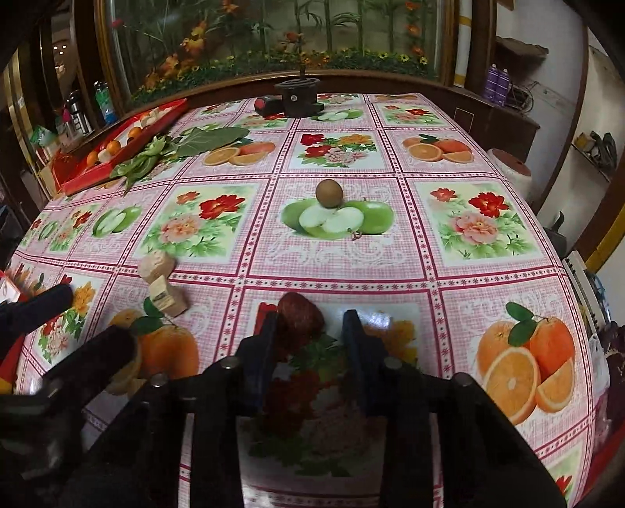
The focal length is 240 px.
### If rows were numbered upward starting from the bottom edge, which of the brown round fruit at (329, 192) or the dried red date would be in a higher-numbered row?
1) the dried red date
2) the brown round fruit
2

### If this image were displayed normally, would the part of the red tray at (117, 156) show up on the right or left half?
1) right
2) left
2

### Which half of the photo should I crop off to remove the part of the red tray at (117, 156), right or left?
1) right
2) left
2

